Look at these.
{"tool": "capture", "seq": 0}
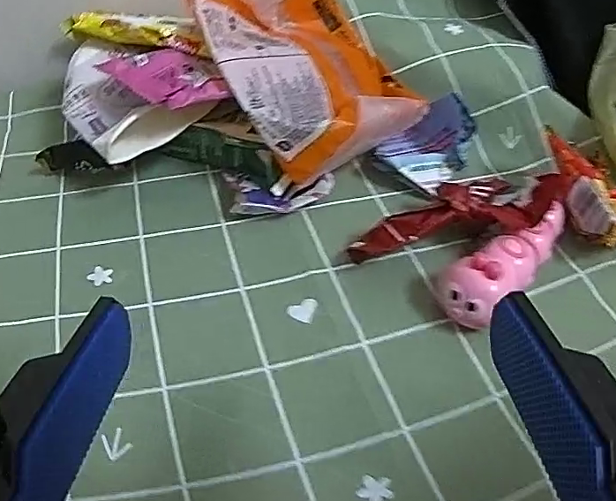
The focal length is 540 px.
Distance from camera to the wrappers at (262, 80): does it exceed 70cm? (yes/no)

No

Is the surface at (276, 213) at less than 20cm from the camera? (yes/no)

No

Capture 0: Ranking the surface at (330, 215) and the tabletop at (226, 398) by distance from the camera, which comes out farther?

The surface at (330, 215)

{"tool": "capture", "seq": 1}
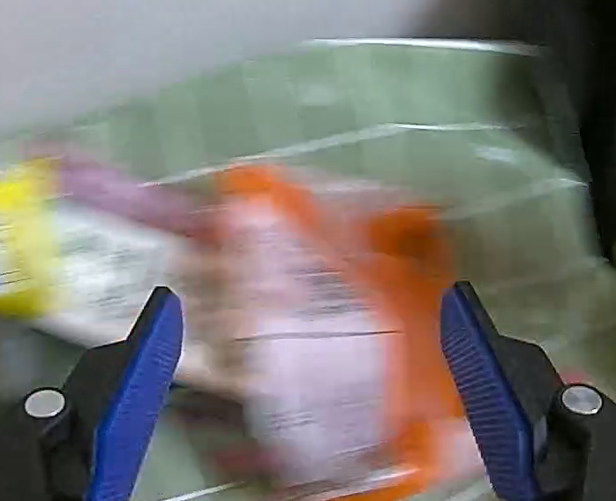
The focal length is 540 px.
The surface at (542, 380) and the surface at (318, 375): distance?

~10.3cm

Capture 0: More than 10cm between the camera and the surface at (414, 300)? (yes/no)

Yes

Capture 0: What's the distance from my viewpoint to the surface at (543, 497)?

~19.8cm

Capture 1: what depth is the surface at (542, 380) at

~8.5cm

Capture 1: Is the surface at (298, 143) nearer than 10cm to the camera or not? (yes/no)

No

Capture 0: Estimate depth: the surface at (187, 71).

~29.1cm

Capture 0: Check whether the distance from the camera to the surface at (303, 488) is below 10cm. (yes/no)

No

